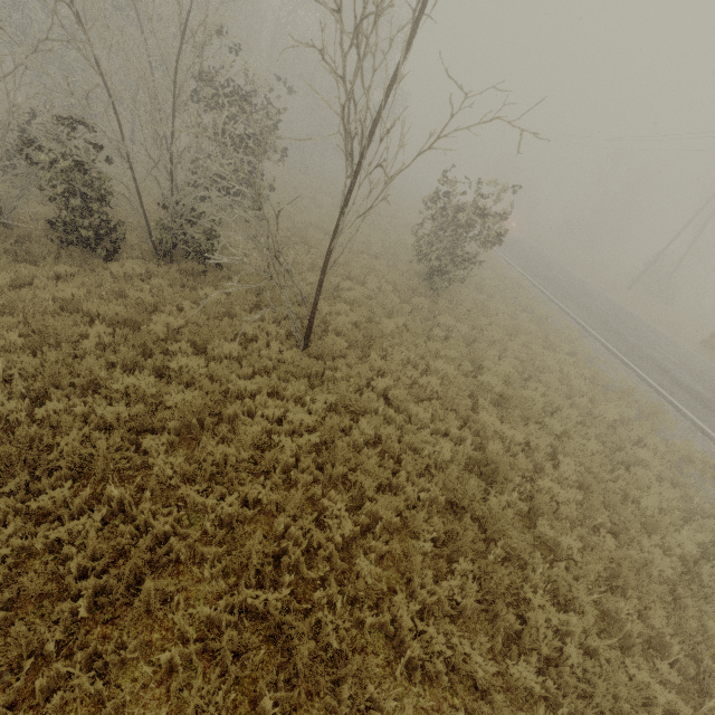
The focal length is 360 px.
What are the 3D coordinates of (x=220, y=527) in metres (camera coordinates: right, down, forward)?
(-2.02, 2.51, 5.27)

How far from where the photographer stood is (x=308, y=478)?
20.0 ft

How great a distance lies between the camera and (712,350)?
797 inches

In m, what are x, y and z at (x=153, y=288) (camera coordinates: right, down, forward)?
(-5.44, -1.83, 9.53)

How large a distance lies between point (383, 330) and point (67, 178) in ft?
29.3

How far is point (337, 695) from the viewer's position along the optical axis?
4012 mm

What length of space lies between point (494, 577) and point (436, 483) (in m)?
1.79

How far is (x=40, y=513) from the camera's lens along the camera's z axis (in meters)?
4.76

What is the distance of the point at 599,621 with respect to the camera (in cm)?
575

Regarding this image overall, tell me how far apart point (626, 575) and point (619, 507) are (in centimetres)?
210

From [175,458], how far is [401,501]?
377cm

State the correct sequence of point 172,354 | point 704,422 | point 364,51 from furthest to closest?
point 704,422, point 172,354, point 364,51

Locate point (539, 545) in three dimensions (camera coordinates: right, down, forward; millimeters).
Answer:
(3364, 3488, 6625)

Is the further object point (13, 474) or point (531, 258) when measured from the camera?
point (531, 258)

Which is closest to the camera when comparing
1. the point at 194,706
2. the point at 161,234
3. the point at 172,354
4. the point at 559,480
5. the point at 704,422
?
the point at 194,706

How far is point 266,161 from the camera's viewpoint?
96.2 feet

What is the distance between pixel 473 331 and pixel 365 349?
4925 mm

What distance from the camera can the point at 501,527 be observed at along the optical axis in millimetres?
6258

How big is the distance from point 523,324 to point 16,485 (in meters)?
15.4

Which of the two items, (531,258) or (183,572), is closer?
(183,572)

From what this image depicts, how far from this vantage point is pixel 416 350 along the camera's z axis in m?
10.5

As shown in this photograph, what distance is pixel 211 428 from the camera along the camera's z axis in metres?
6.48

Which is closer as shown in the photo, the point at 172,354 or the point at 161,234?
the point at 172,354
